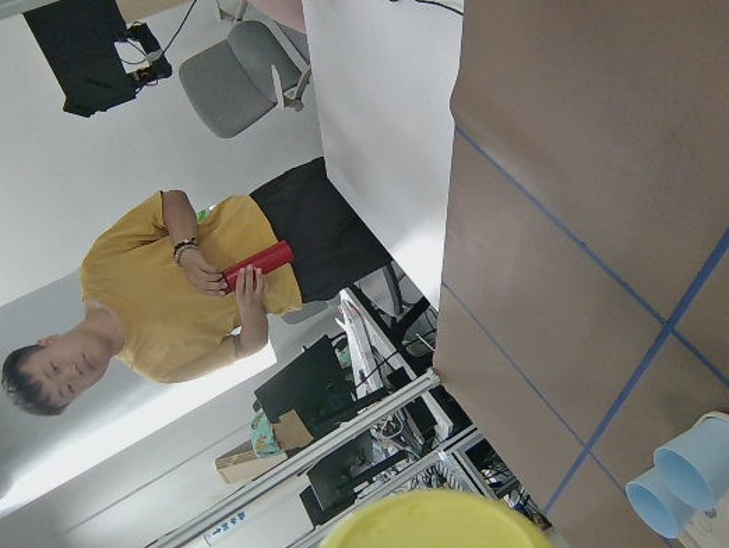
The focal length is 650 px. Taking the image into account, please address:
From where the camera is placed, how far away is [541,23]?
656 mm

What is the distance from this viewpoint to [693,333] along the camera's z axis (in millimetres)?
682

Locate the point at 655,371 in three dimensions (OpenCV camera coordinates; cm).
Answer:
(35.6, 11.9, 77.8)

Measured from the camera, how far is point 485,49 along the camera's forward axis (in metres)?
0.763

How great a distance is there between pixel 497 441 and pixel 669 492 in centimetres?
68.1

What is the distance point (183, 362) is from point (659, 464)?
4.661 feet

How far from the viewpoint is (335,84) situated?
1506mm

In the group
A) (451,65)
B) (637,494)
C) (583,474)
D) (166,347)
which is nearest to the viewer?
(637,494)

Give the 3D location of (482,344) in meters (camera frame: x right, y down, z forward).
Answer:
(0.224, 0.134, 1.221)

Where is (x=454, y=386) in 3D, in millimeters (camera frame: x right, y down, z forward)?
(207, 258, 1484)

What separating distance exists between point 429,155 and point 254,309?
80.0 cm

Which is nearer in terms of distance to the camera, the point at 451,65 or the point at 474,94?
the point at 474,94

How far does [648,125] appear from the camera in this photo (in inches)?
23.47

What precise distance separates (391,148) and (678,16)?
2.994ft

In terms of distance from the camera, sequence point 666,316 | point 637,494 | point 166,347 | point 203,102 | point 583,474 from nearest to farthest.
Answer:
point 666,316, point 637,494, point 583,474, point 166,347, point 203,102

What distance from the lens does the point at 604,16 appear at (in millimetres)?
580

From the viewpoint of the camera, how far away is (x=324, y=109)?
165.5 cm

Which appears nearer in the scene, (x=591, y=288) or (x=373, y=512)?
(x=373, y=512)

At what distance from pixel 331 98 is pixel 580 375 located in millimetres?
946

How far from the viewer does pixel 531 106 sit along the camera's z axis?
0.737 metres

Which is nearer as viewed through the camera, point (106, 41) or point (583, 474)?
point (583, 474)

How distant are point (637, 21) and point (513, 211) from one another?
0.363 metres

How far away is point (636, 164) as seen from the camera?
0.636 metres
